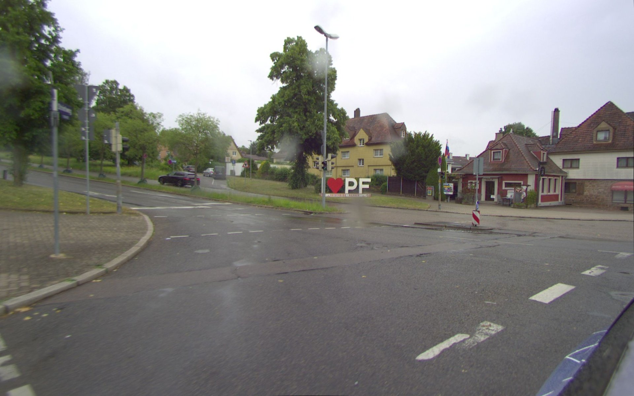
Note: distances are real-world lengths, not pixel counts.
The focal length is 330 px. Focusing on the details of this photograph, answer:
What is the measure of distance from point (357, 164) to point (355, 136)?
395cm

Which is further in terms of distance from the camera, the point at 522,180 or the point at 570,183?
the point at 570,183

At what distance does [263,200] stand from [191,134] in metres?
7.61

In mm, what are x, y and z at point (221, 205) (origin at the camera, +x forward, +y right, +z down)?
(18699, -5202, 630)

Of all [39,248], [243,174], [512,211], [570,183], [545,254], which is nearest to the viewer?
[39,248]

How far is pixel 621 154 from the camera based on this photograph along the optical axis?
3325cm

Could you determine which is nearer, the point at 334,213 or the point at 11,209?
the point at 11,209

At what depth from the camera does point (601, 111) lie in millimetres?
36842

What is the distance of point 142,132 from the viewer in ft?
94.4

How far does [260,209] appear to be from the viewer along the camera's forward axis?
17715 mm

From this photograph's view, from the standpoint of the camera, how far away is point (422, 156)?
32666mm

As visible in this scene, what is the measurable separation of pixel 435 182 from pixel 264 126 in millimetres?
19069

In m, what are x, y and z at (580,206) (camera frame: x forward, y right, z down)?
(31.82, 26.01, 1.16)

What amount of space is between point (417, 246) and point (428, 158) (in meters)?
26.0

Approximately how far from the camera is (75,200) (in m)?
13.4

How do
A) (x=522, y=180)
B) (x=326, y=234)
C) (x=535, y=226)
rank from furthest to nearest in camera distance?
(x=522, y=180)
(x=535, y=226)
(x=326, y=234)

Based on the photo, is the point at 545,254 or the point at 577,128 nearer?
the point at 545,254

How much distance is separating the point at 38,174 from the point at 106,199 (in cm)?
2352

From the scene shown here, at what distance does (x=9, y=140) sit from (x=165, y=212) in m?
9.33

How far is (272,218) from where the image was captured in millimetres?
14047

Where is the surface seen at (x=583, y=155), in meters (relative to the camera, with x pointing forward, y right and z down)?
(35.65, 29.48, -4.05)

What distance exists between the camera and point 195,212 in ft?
48.7

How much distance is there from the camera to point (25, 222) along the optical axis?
899cm
